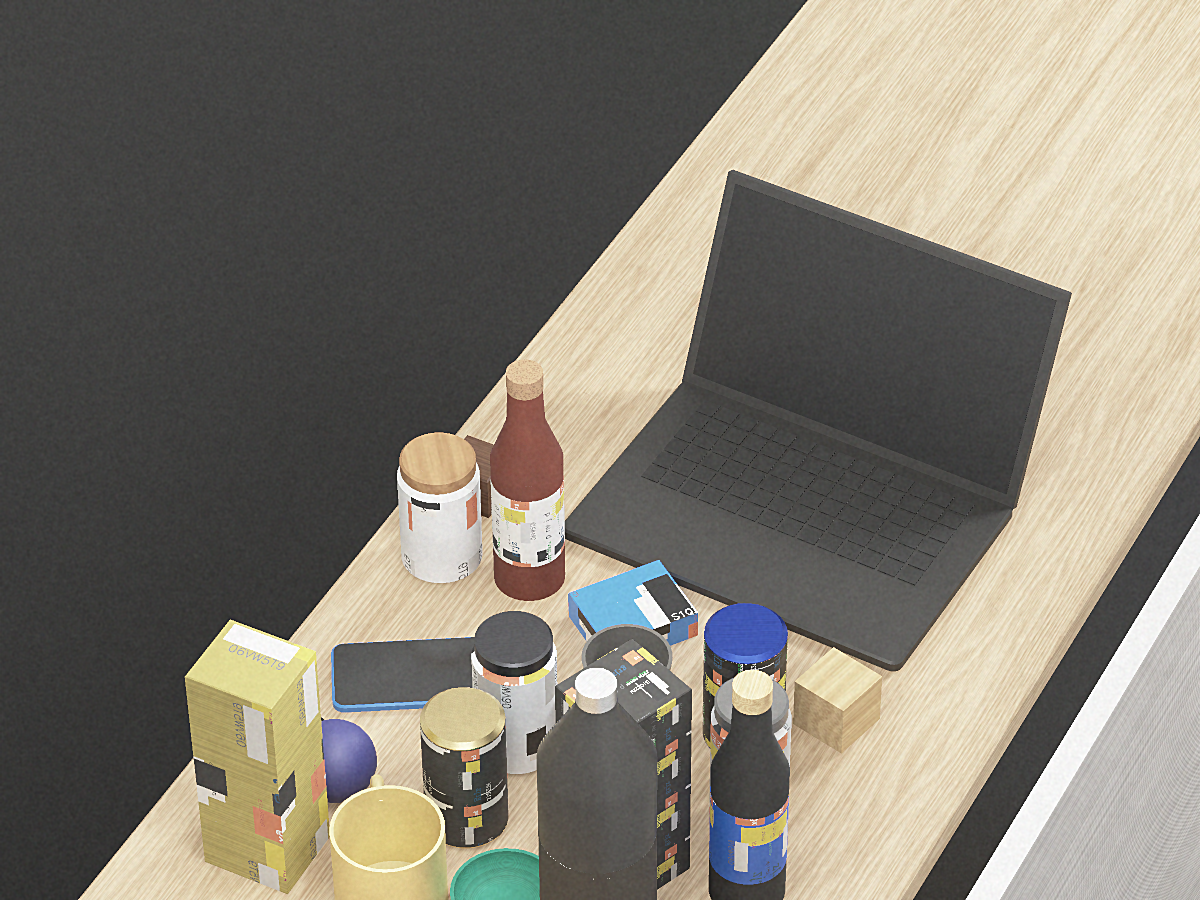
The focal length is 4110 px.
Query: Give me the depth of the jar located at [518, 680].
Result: Approximately 10.5 feet.
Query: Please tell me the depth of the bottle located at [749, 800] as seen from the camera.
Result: Depth: 10.1 feet.
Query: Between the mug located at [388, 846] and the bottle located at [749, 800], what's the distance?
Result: Estimated: 1.0 feet.
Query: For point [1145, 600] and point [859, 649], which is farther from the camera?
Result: Point [1145, 600], it's more distant.
